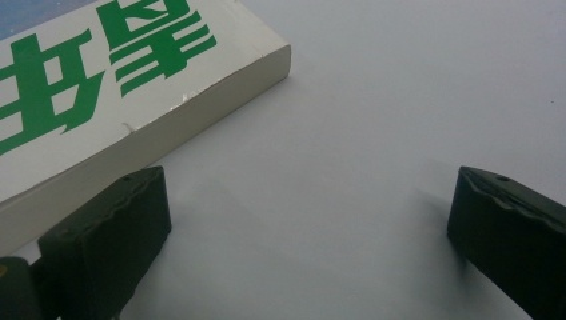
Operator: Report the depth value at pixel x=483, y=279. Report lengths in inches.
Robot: About 3.5 in from the camera.
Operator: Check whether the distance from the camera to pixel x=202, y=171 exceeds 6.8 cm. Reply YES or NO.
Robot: YES
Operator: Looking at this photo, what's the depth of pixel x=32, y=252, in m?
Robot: Close to 0.088 m.
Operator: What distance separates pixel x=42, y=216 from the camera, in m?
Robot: 0.089 m, roughly.
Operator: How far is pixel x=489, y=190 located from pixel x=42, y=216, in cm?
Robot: roughly 12.6 cm
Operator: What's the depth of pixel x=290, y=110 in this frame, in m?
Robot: Around 0.117 m.
